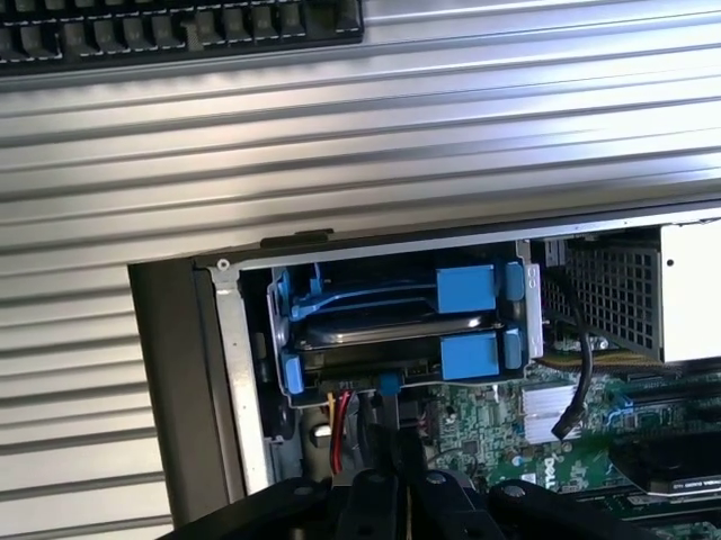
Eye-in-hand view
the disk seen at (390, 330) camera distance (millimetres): 212
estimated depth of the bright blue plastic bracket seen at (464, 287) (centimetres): 20.2
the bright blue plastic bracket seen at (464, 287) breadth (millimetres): 27
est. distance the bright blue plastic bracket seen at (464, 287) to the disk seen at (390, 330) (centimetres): 4.0
